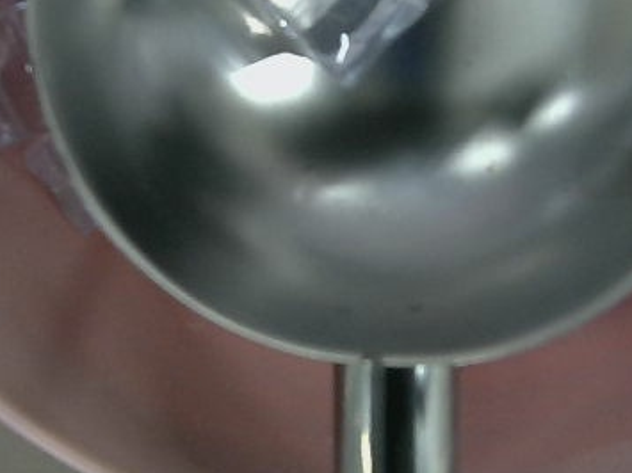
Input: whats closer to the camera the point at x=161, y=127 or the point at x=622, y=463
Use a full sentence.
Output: Of the point at x=622, y=463 and the point at x=161, y=127, the one nearer the lens is the point at x=161, y=127.
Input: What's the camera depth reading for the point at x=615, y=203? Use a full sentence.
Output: The z-distance from the camera to the point at x=615, y=203 is 4.7 inches.
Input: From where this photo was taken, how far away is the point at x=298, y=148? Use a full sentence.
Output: From the lens, the point at x=298, y=148 is about 4.8 inches away.
